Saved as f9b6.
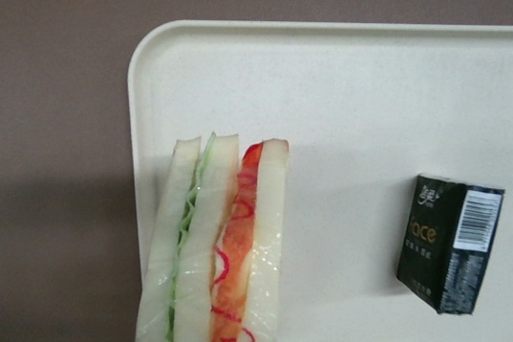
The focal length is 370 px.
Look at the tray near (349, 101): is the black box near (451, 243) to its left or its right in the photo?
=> Right.
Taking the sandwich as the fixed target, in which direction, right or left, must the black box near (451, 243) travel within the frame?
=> Left.
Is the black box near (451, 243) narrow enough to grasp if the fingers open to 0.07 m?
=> Yes.
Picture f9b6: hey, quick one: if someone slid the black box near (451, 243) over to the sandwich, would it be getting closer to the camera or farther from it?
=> Closer.
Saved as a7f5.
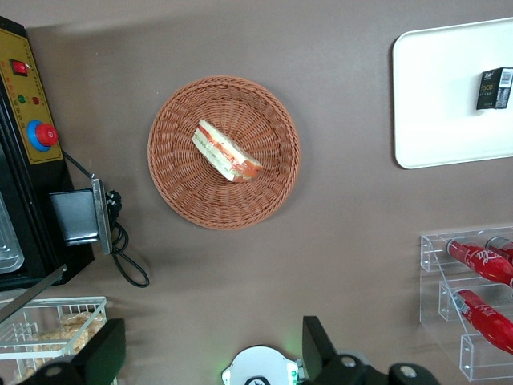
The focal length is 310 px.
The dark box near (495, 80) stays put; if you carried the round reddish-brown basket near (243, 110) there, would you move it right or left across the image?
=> Right.
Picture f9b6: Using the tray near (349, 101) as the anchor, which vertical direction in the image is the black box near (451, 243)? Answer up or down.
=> Down.
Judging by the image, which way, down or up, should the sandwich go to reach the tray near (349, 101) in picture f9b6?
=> Up.
